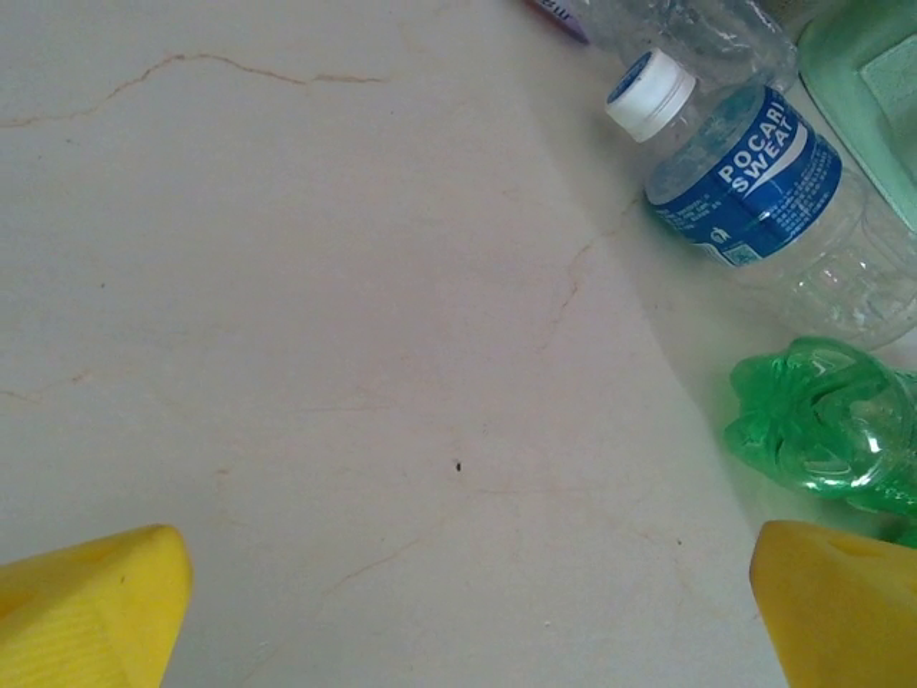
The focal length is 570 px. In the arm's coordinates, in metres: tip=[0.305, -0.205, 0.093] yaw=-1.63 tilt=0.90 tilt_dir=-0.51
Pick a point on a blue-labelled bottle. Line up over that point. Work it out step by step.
Blue-labelled bottle: at (747, 182)
Going straight down, the gripper lands at: (336, 547)
Offset right in the picture ≈ 0.134 m
Offset up in the picture ≈ 0.129 m
Picture right, in the arm's axes = (cos(yaw), sin(yaw)) = (cos(-1.63), sin(-1.63)) = (-0.059, -0.998)
Picture up, in the arm's axes = (-sin(yaw), cos(yaw)) = (0.998, -0.059)
Move = offset right × picture right + offset up × picture up = 0.134 × (-0.059, -0.998) + 0.129 × (0.998, -0.059) = (0.121, -0.141) m
Target = tip + move = (0.305, -0.205) + (0.121, -0.141) = (0.426, -0.346) m
Length of the move = √(0.121² + (-0.141)²) = 0.186 m
Lined up before the move (within 0.02 m)? 0.186 ≥ 0.02, so no
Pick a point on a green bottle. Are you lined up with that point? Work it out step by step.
Green bottle: at (826, 423)
Going straight down, the gripper lands at: (336, 547)
Offset right in the picture ≈ 0.161 m
Offset up in the picture ≈ 0.040 m
Picture right, in the arm's axes = (cos(yaw), sin(yaw)) = (cos(-1.63), sin(-1.63)) = (-0.059, -0.998)
Picture up, in the arm's axes = (-sin(yaw), cos(yaw)) = (0.998, -0.059)
Move = offset right × picture right + offset up × picture up = 0.161 × (-0.059, -0.998) + 0.040 × (0.998, -0.059) = (0.030, -0.163) m
Target = tip + move = (0.305, -0.205) + (0.030, -0.163) = (0.335, -0.368) m
Length of the move = √(0.030² + (-0.163)²) = 0.166 m
Lined up (within 0.02 m)? 0.166 ≥ 0.02, so no
